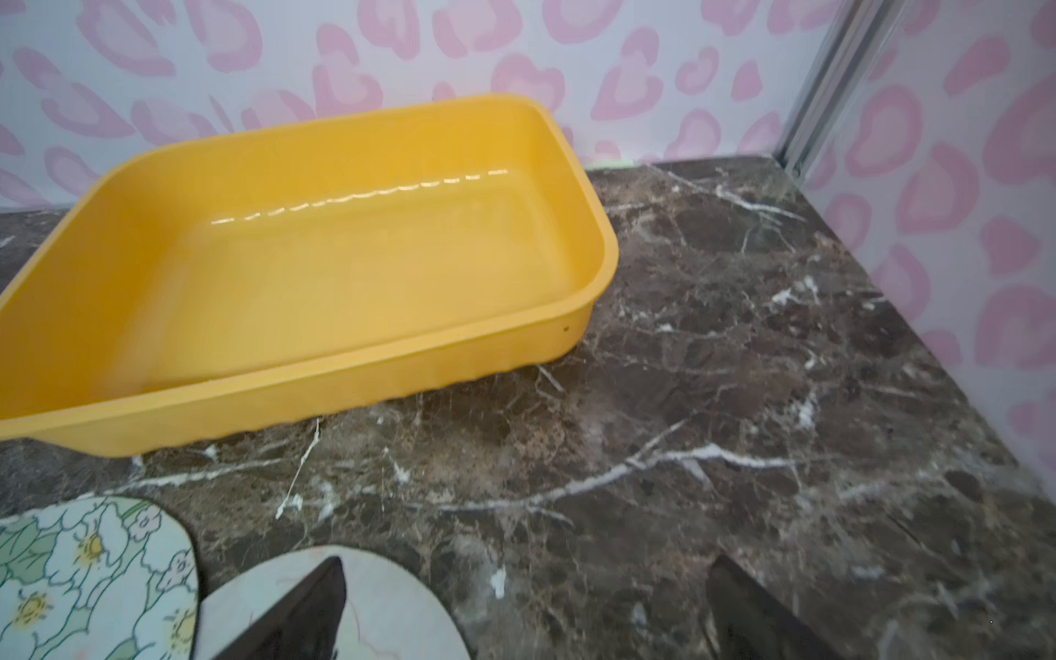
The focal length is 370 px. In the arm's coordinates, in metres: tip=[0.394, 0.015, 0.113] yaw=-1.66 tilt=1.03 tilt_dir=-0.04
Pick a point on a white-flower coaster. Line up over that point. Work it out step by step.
White-flower coaster: pixel (85, 571)
Spot straight below the gripper: (548, 563)
Gap right in the image ≈ -0.244 m
Gap up in the image ≈ -0.006 m
Image right, in the arm's axes = (cos(yaw), sin(yaw)) = (cos(-1.66), sin(-1.66)) = (-0.089, -0.996)
Image up, in the arm's axes = (-sin(yaw), cos(yaw)) = (0.996, -0.089)
Move = gap right · image right + gap up · image up = -0.244 · (-0.089, -0.996) + (-0.006) · (0.996, -0.089) = (0.016, 0.244) m
Goal = tip + move = (0.394, 0.015) + (0.016, 0.244) = (0.410, 0.259) m
Length of the move = √(0.016² + 0.244²) = 0.245 m
Lined up before moving (within 0.02 m)? 0.245 ≥ 0.02, so no
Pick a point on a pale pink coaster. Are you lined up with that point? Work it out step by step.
Pale pink coaster: pixel (388, 606)
Spot straight below the gripper: (548, 563)
Gap right in the image ≈ -0.078 m
Gap up in the image ≈ -0.018 m
Image right, in the arm's axes = (cos(yaw), sin(yaw)) = (cos(-1.66), sin(-1.66)) = (-0.089, -0.996)
Image up, in the arm's axes = (-sin(yaw), cos(yaw)) = (0.996, -0.089)
Move = gap right · image right + gap up · image up = -0.078 · (-0.089, -0.996) + (-0.018) · (0.996, -0.089) = (-0.011, 0.079) m
Goal = tip + move = (0.394, 0.015) + (-0.011, 0.079) = (0.383, 0.094) m
Length of the move = √((-0.011)² + 0.079²) = 0.080 m
Lined up (within 0.02 m)? 0.080 ≥ 0.02, so no
